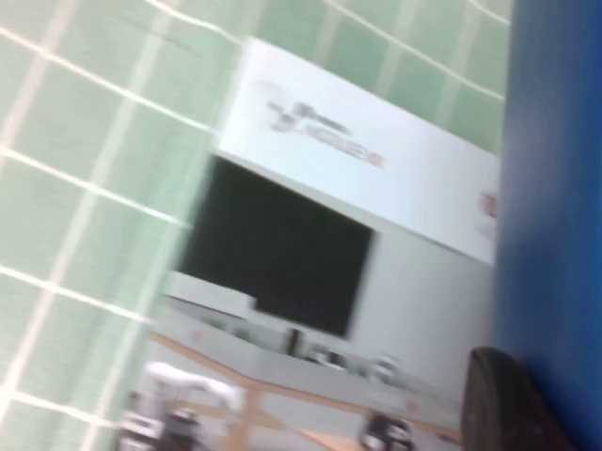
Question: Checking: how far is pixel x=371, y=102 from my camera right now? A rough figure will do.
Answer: 0.28 metres.

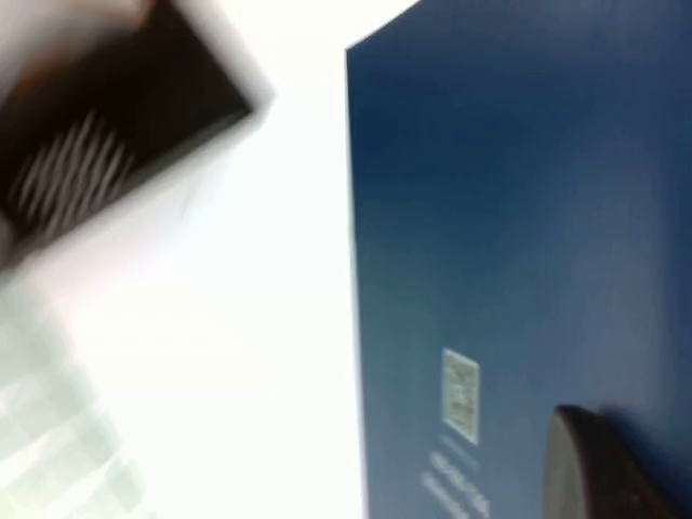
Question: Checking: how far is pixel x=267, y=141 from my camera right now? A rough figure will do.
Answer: 0.49 metres.

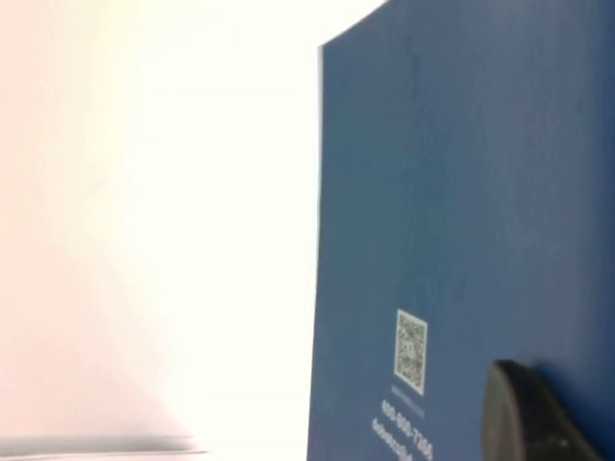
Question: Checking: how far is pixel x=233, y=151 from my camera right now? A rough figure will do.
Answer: 0.61 metres.

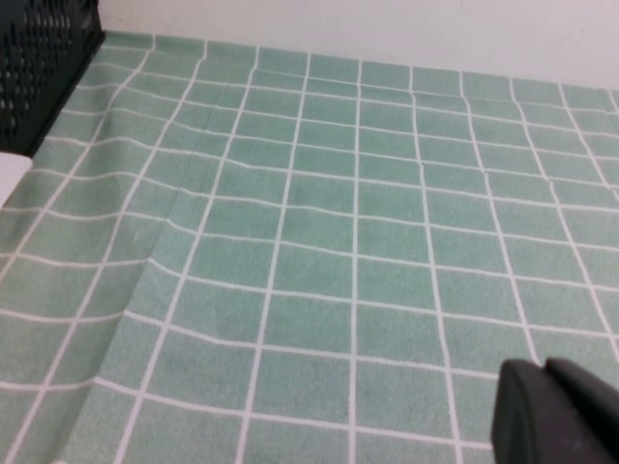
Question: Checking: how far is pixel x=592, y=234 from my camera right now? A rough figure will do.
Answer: 0.40 metres.

